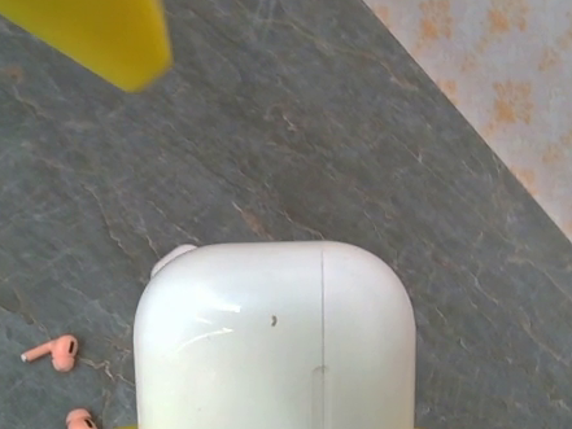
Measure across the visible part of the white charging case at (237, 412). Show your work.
Real size ~ 4.2 cm
Endpoints: (139, 412), (413, 412)
Apparent size = 413 - 139 = 274 px
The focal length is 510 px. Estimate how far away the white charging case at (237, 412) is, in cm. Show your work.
Depth = focal length * real size / apparent size = 510 * 4.2 / 274 = 7.8 cm
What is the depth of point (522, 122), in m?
0.552
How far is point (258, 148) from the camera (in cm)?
46.3
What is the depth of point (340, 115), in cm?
51.8
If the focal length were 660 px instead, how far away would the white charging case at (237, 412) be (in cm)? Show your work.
Depth = focal length * real size / apparent size = 660 * 4.2 / 274 = 10.1 cm
